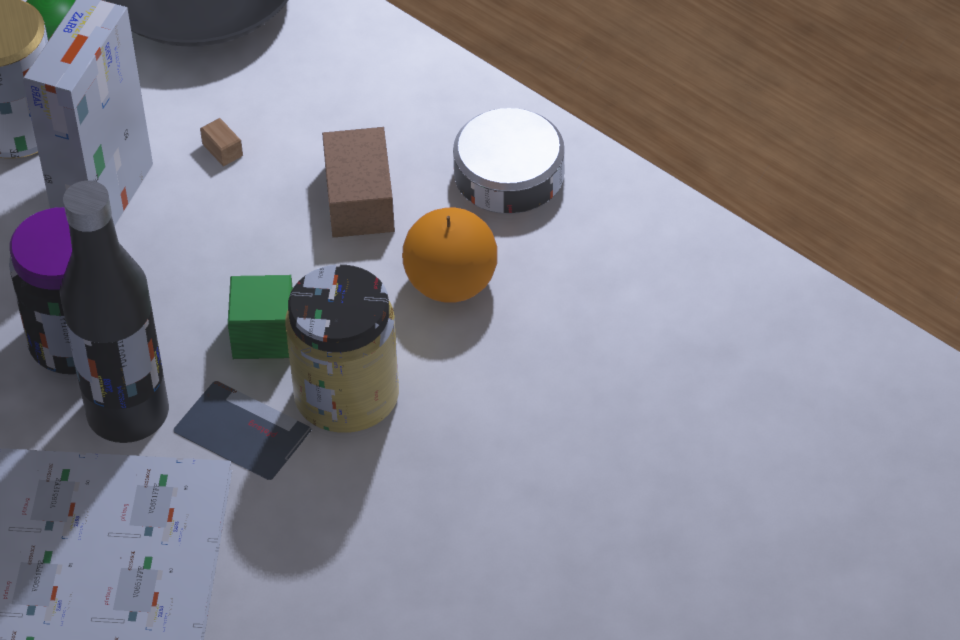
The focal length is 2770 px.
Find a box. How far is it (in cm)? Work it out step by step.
Pixel: (358, 182)
Endpoints: (353, 129), (364, 234)
Apparent size = sqrt((364 - 353)**2 + (234 - 129)**2) = 106 px
Physical size ~ 8.3 cm
Depth = focal length * physical size / apparent size = 2770 * 8.3 / 106 = 216.9 cm
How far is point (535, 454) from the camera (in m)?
1.97
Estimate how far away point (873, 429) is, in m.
1.98
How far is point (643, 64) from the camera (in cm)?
336.1
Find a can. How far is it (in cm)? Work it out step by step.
Pixel: (509, 160)
Endpoints: (453, 161), (564, 161)
Apparent size = 564 - 453 = 111 px
Physical size ~ 8.4 cm
Depth = focal length * physical size / apparent size = 2770 * 8.4 / 111 = 209.6 cm
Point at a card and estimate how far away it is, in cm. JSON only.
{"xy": [242, 430], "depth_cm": 198.4}
